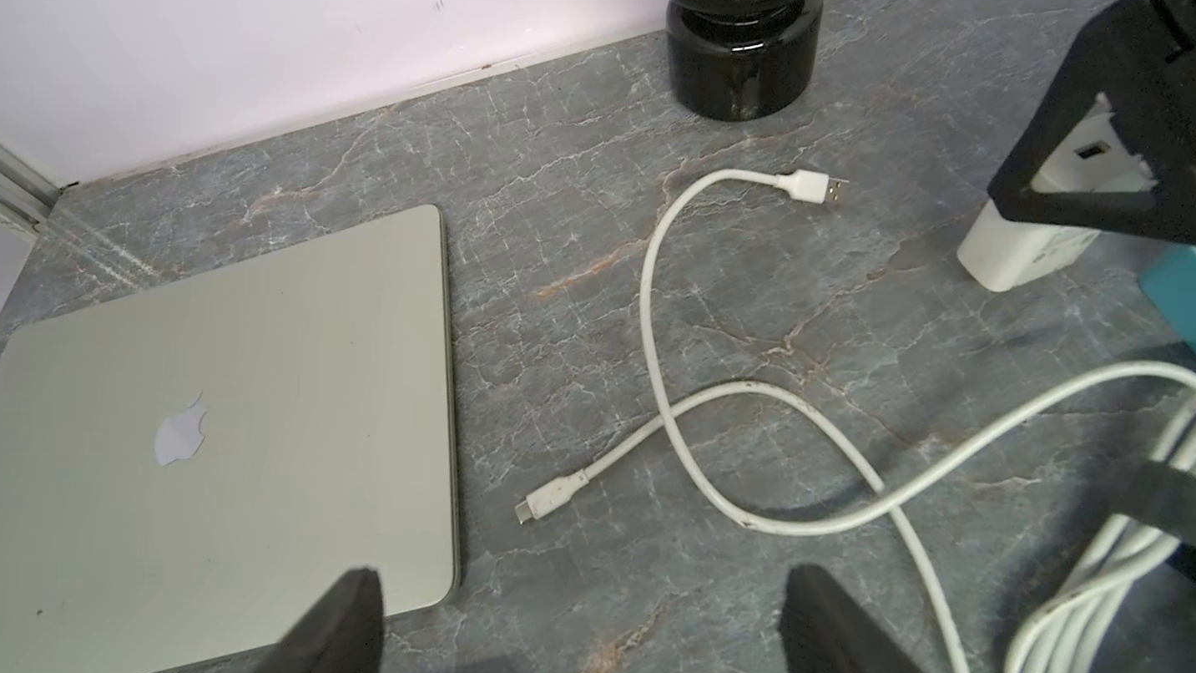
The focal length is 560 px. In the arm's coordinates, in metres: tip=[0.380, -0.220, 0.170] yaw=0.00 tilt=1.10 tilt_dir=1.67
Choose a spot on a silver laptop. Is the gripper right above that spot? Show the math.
Silver laptop: pixel (209, 452)
Going straight down, the gripper lands at: (640, 661)
Gap right in the picture ~ -0.220 m
Gap up in the picture ~ 0.089 m
Picture right, in the arm's axes = (cos(yaw), sin(yaw)) = (cos(0.00), sin(0.00)) = (1.000, 0.000)
Picture up, in the arm's axes = (-sin(yaw), cos(yaw)) = (0.000, 1.000)
Move = gap right * picture right + gap up * picture up = -0.220 * (1.000, 0.000) + 0.089 * (0.000, 1.000) = (-0.220, 0.089) m
Target = tip + move = (0.380, -0.220) + (-0.220, 0.089) = (0.160, -0.131) m
Length of the move = sqrt((-0.220)**2 + 0.089**2) = 0.237 m
Lined up (within 0.02 m)? 0.237 >= 0.02, so no
